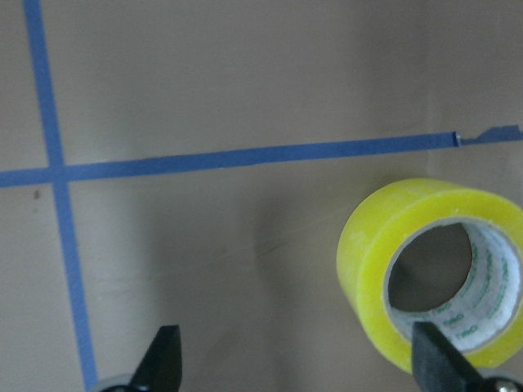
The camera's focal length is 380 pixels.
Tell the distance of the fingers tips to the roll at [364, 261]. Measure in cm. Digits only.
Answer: 6.5
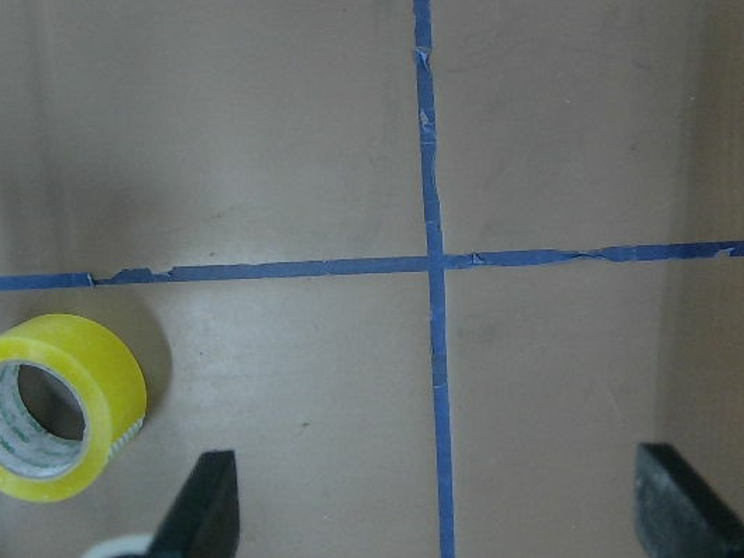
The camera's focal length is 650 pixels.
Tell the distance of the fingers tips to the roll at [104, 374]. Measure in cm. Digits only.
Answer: 31.4
